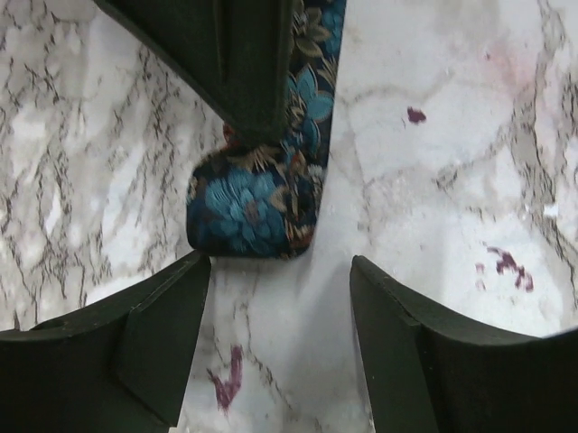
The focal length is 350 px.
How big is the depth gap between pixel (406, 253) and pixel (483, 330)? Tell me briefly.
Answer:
Approximately 86mm.
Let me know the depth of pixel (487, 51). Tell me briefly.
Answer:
About 175mm.
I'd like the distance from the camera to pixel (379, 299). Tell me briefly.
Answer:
Roughly 97mm from the viewpoint.
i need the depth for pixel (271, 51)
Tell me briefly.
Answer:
It's roughly 125mm from the lens.
